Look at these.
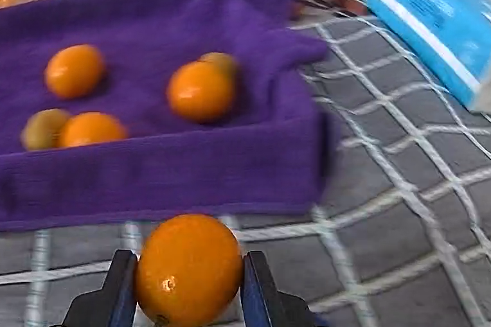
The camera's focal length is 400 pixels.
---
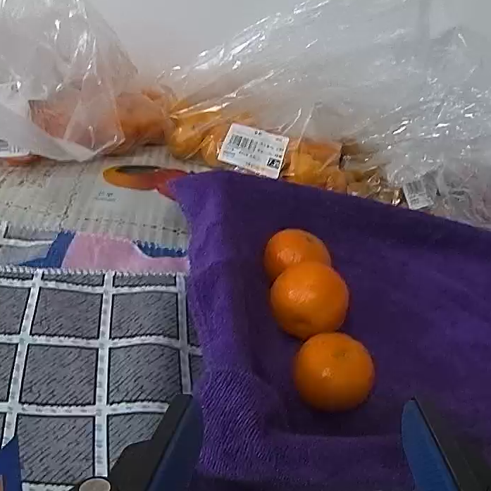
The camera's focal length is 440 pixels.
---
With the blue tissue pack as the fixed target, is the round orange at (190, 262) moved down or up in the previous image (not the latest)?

up

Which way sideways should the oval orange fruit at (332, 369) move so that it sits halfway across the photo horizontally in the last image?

left

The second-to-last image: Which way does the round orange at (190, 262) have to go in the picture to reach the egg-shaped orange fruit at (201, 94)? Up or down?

up

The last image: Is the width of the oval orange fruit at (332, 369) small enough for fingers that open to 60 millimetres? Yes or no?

yes

